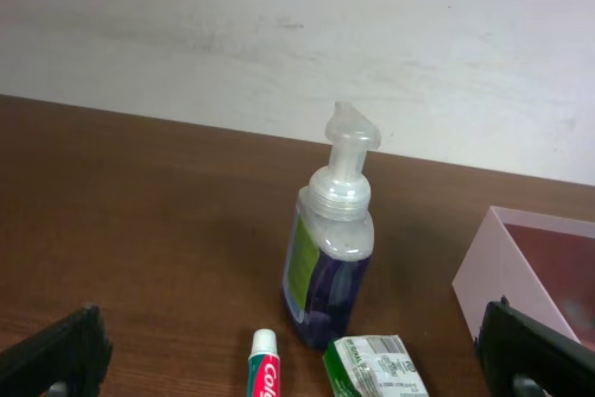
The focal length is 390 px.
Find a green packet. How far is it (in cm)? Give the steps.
Position in the image: (373, 373)
Edges: (327, 368), (415, 368)
Span in pixels = 415 - 327 = 88 px
Real span ≈ 5.7 cm
Depth = focal length · real span / span in pixels = 390 · 5.7 / 88 = 25.3 cm
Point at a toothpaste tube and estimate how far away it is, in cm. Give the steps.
Position in the image: (270, 359)
Edges: (248, 365), (279, 365)
Span in pixels = 279 - 248 = 31 px
Real span ≈ 2.0 cm
Depth = focal length · real span / span in pixels = 390 · 2.0 / 31 = 25.2 cm
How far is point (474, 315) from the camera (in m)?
0.32
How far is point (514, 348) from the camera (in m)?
0.08
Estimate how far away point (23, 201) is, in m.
0.39
